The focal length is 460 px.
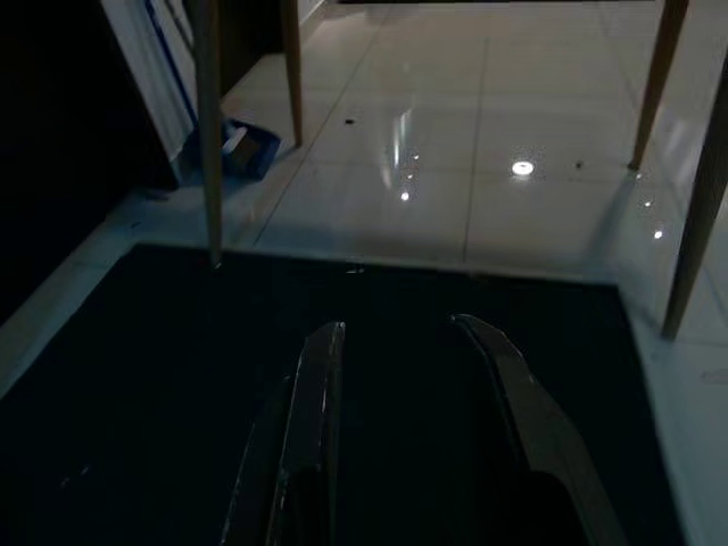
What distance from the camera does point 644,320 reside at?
3.284 feet

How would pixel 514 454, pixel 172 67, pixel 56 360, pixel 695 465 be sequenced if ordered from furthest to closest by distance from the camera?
pixel 172 67 > pixel 56 360 > pixel 695 465 > pixel 514 454

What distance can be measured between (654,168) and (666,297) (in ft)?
1.71

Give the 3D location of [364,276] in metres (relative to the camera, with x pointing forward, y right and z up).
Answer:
(1.155, -0.004, -0.025)

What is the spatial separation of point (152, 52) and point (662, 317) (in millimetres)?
1471

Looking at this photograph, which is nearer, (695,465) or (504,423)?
(504,423)

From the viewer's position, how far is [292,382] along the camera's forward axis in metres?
0.08

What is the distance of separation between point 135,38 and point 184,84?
0.715ft

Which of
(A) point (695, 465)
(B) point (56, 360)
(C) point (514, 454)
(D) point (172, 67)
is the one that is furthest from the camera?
(D) point (172, 67)

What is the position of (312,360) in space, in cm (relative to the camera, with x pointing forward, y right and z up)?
(8.7, -1.0, -1.7)

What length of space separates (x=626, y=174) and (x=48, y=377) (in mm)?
1594

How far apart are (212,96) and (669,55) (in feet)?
3.47

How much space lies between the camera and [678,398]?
0.87 m

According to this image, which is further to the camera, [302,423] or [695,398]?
[695,398]

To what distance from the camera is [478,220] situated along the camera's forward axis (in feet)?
4.19

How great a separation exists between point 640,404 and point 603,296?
264mm

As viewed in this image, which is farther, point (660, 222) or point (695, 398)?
point (660, 222)

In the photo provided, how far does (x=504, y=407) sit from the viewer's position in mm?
76

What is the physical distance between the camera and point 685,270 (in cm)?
86.6

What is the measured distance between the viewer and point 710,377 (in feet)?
2.96

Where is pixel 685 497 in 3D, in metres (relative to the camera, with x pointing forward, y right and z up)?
(0.756, 0.518, -0.375)

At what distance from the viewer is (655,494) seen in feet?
2.50

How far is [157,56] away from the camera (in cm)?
133.2
